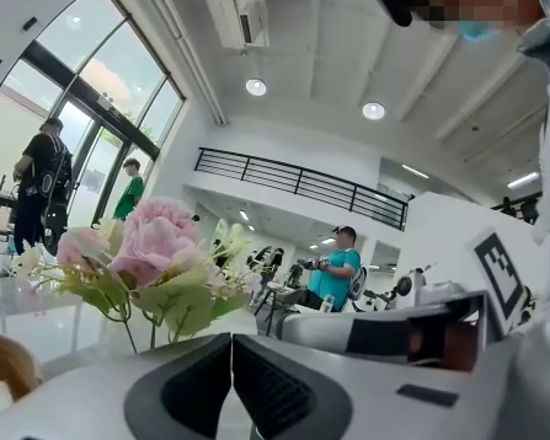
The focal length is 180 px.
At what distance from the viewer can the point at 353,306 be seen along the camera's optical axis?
3581 millimetres

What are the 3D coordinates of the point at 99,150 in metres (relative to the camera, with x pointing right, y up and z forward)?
(-3.145, 1.441, 2.419)

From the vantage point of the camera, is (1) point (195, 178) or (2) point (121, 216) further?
(1) point (195, 178)

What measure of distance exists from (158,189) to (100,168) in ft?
5.33

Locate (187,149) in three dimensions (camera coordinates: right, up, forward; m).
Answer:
(-2.453, 2.149, 4.919)

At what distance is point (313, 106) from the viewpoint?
5690 millimetres

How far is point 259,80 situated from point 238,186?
9.220 ft

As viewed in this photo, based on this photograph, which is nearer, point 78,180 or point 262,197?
point 78,180

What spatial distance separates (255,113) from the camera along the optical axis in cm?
573.6

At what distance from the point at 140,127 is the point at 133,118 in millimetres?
304

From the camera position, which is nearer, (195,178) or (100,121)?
(100,121)

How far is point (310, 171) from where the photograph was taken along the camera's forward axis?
5.33 metres

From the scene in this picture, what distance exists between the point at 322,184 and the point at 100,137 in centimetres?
538.0

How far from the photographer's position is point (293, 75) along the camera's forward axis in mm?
4883

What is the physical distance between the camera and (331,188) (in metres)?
5.31

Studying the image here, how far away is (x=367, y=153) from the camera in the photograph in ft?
18.06

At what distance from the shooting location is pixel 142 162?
12.052ft

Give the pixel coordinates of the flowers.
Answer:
[149, 252]
